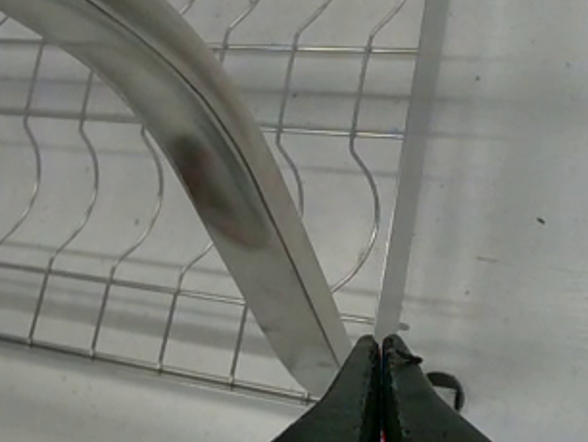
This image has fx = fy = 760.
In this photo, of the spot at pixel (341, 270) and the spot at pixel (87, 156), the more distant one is the spot at pixel (87, 156).
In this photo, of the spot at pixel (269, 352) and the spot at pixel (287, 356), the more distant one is the spot at pixel (269, 352).
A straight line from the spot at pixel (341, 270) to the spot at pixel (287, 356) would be 0.166 m long.
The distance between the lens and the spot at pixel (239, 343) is 0.382 m.
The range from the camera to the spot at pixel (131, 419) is 0.400 m.
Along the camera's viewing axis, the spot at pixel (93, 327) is 0.422 m out.
